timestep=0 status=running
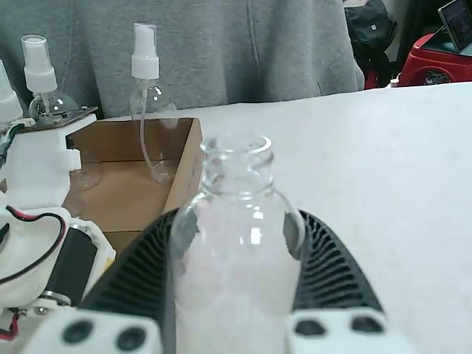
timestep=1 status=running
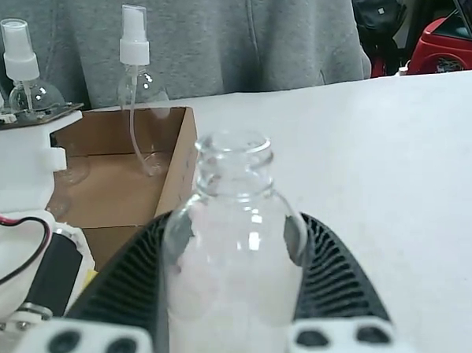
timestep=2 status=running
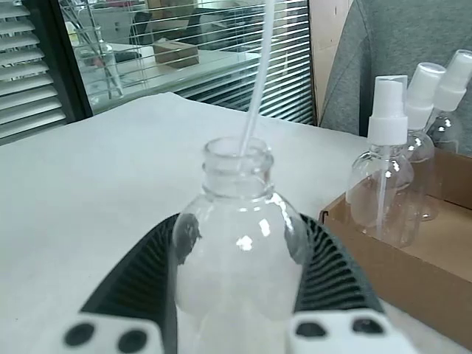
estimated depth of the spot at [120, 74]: 80.0 centimeters
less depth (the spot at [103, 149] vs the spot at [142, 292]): the spot at [142, 292]
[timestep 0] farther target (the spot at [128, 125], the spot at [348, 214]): the spot at [128, 125]
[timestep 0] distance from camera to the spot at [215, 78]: 44.7 centimeters
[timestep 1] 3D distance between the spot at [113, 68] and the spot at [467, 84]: 44.8 centimeters
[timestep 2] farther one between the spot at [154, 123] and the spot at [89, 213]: the spot at [154, 123]
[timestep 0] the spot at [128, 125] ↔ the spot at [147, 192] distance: 7.6 centimeters
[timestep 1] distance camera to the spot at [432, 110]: 41.3 centimeters
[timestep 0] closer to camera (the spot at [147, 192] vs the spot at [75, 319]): the spot at [75, 319]
